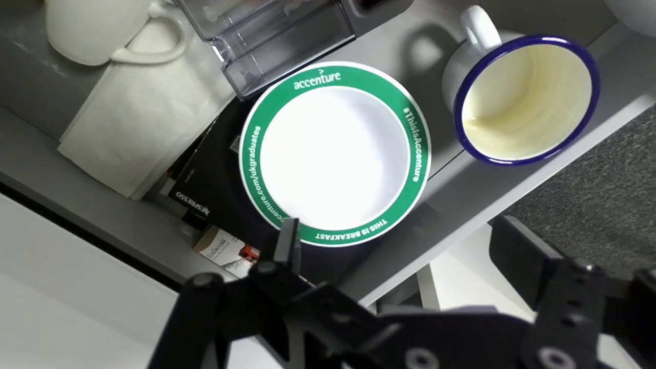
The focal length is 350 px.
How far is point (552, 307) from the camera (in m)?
0.086
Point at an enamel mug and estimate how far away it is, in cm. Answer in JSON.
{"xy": [528, 103], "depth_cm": 30.1}
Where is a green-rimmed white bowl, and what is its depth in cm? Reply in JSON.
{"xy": [333, 159], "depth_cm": 31.8}
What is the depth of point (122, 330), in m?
0.213
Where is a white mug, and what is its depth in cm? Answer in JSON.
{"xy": [98, 31], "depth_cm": 26.6}
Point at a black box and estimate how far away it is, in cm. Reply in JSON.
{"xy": [215, 180], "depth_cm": 34.9}
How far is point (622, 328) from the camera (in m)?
0.108
